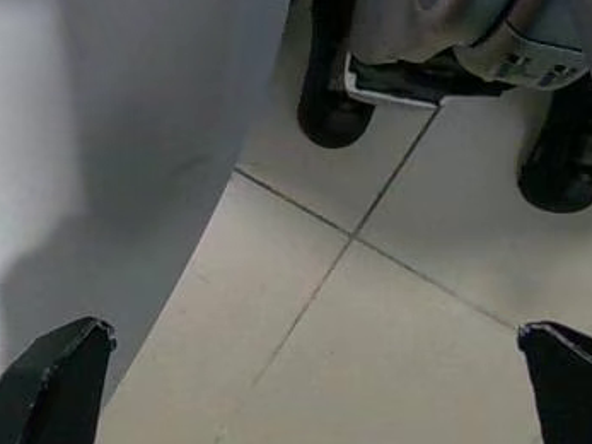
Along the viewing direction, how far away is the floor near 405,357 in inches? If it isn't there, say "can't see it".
28.7
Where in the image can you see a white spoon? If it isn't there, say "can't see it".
can't see it
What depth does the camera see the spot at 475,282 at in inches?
28.1
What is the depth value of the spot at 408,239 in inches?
27.3
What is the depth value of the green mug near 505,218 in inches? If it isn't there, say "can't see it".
can't see it
